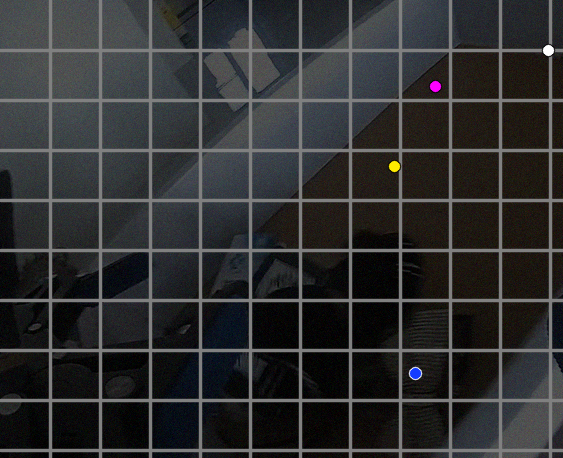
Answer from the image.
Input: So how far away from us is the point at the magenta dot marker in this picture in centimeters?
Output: 39.2cm, roughly.
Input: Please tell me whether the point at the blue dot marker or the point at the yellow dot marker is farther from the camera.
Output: Probably the point at the yellow dot marker.
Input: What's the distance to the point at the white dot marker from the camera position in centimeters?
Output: 32.4cm.
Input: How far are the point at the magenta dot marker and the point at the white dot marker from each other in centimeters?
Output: My estimate is 12.0cm.
